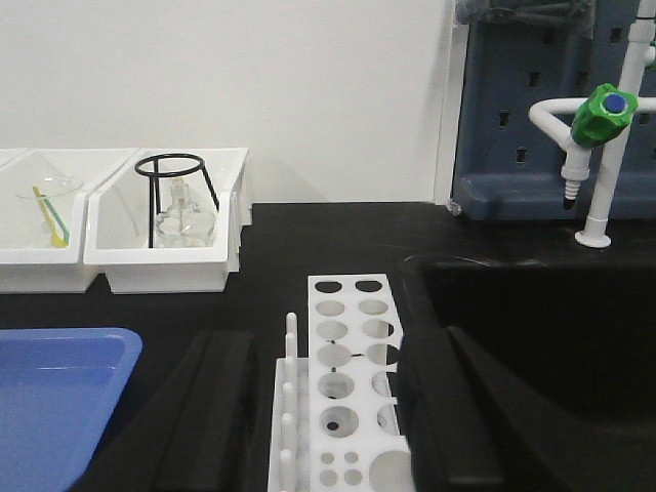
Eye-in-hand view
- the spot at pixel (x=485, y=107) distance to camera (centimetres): 73.9
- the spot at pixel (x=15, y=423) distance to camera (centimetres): 41.9
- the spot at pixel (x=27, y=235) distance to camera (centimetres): 65.5
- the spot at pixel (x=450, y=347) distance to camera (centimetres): 11.0
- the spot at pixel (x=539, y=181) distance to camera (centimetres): 76.8
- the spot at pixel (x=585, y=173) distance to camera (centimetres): 49.1
